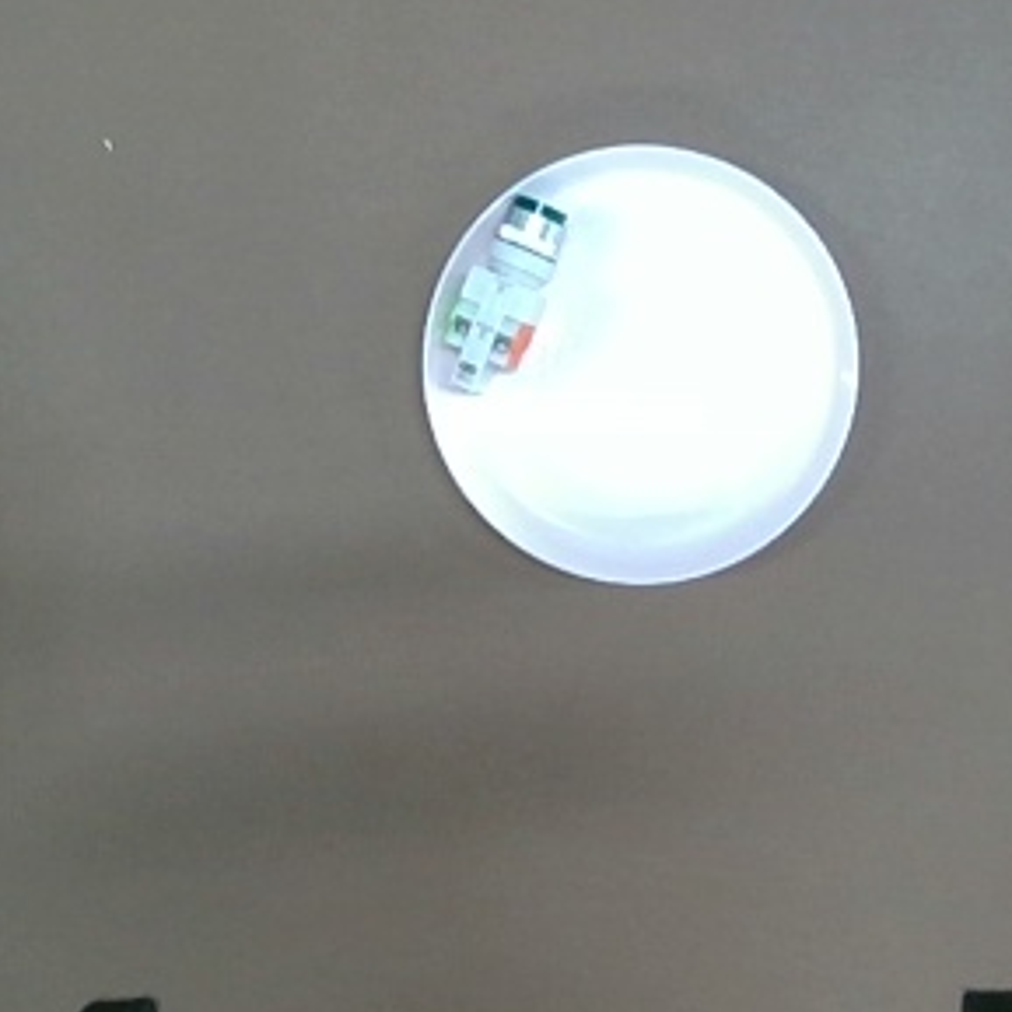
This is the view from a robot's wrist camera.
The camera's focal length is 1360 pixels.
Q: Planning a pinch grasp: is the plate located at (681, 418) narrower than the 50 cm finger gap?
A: yes
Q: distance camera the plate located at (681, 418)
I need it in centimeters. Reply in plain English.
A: Somewhere near 59.2 cm.
